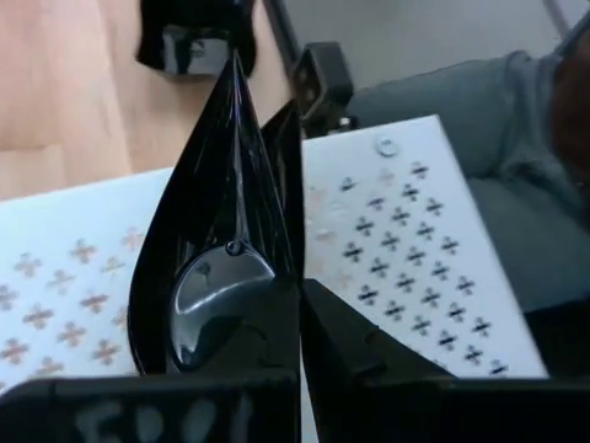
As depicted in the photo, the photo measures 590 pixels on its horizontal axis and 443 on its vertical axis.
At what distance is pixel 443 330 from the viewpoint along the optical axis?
14.7 centimetres

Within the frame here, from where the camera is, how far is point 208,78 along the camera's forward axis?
323 millimetres

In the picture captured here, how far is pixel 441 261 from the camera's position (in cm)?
15.4

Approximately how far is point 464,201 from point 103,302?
0.138 m

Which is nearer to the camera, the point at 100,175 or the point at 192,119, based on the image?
the point at 100,175

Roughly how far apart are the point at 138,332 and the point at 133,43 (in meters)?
0.282

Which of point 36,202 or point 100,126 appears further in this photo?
point 100,126

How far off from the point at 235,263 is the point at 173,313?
23 mm

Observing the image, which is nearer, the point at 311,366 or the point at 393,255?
the point at 311,366

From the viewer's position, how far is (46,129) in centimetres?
27.4

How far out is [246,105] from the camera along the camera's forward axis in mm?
107

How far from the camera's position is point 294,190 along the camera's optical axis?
0.379ft

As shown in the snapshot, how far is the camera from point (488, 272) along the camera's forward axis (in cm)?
15.8

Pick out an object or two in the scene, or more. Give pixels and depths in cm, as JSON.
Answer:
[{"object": "teardrop plate", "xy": [220, 265], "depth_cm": 11.5}]

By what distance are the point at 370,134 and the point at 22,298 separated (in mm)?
134

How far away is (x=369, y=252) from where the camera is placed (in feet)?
0.483

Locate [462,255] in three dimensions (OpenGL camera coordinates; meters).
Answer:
(0.064, -0.013, -0.157)

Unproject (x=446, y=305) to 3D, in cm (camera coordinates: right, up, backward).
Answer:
(5.5, -3.1, -15.0)
